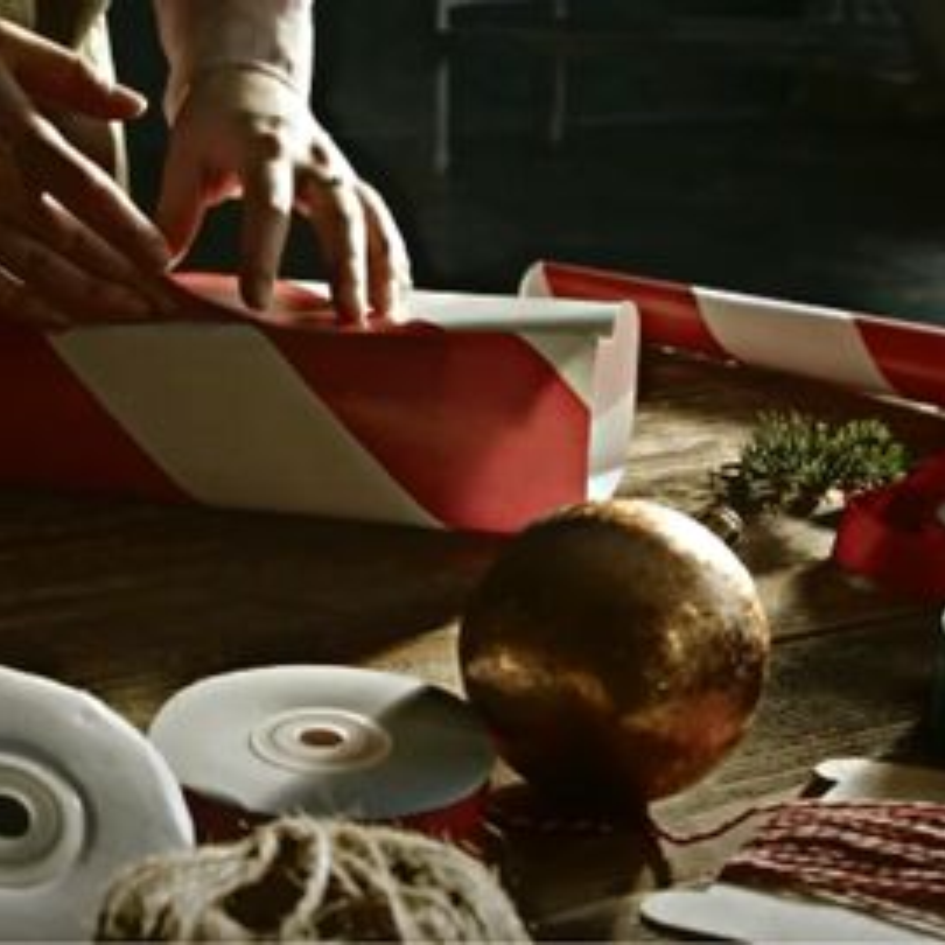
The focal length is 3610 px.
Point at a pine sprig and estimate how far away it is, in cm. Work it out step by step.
Location: (806, 463)
Edges: (715, 481), (901, 446)
Apparent span = sqrt((901 - 715)**2 + (481 - 446)**2) = 189 px
Real span ~ 7.0 cm
Depth = focal length * real span / apparent span = 3610 * 7.0 / 189 = 133.7 cm
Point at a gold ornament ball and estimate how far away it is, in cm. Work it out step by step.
Location: (614, 652)
Edges: (523, 775), (708, 530)
Apparent span = sqrt((708 - 523)**2 + (775 - 530)**2) = 307 px
Real span ~ 8.8 cm
Depth = focal length * real span / apparent span = 3610 * 8.8 / 307 = 103.5 cm
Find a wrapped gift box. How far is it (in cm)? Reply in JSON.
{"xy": [232, 404], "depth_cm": 130.6}
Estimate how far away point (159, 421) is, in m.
1.311
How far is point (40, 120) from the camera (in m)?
1.283
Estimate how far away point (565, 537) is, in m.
1.043
